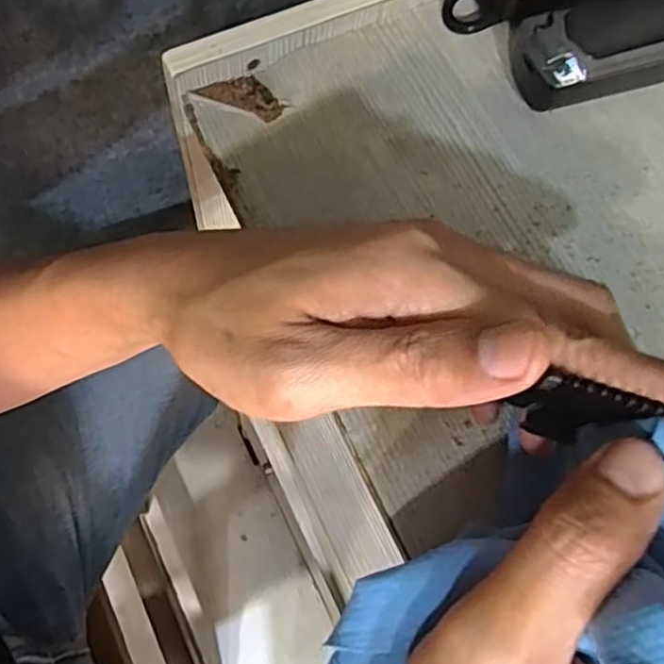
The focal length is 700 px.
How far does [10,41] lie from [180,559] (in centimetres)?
81.4

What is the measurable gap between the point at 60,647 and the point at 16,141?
0.423m

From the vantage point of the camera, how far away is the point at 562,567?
176 millimetres

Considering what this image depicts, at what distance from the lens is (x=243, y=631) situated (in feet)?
3.467

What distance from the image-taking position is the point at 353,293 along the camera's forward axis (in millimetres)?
194

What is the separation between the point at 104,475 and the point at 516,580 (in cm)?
45.8

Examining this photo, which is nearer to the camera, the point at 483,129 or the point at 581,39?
the point at 581,39

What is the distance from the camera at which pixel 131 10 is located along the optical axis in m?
0.542

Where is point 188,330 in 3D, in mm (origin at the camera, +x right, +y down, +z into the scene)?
(-45, -1, 218)

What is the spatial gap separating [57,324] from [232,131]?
11.0 cm

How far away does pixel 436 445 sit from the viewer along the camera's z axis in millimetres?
261

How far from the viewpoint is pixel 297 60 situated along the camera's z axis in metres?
0.310

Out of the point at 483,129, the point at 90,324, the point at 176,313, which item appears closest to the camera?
the point at 176,313

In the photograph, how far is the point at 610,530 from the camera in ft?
0.582

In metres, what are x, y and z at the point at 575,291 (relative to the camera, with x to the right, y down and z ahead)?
(0.071, -0.012, 0.211)

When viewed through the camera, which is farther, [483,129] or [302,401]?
[483,129]

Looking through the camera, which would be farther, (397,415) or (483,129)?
(483,129)

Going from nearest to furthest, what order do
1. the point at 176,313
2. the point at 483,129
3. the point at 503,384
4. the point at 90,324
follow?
the point at 503,384 < the point at 176,313 < the point at 90,324 < the point at 483,129

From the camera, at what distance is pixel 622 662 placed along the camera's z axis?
6.39 inches

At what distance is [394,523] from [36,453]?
0.378 m

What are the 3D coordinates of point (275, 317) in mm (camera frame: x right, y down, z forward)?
(-16, -4, 198)

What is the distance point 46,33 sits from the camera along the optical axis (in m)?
0.525

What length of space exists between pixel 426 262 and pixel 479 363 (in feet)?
0.109
